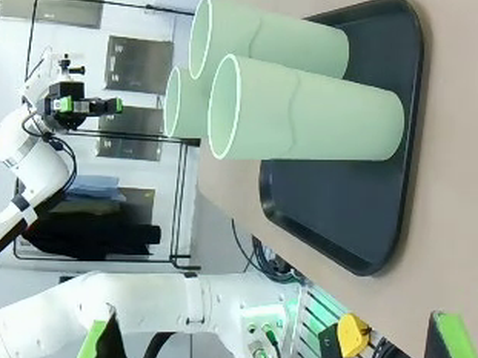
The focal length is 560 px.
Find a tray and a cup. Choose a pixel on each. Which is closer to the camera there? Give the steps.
Tray: pixel (341, 206), depth ≈ 57.4 cm
Cup: pixel (272, 112), depth ≈ 42.9 cm
Comparison: 42.9 < 57.4
Answer: cup
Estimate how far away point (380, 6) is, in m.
0.513
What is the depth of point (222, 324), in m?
0.992
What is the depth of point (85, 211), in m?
4.076
